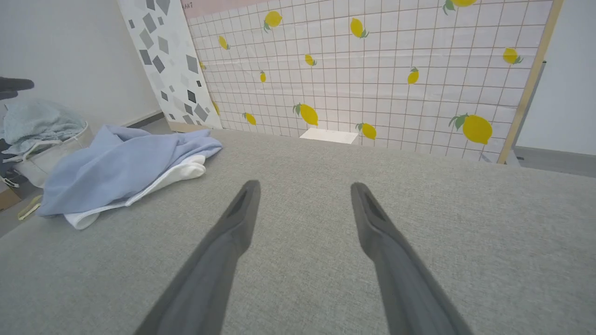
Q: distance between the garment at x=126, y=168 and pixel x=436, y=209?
It comes to 14.3 inches.
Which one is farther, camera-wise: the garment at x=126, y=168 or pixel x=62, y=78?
I'd go with pixel x=62, y=78.
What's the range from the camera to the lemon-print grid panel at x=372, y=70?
It's about 27.9 inches away.
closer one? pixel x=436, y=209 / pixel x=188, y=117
Pixel x=436, y=209 is closer.
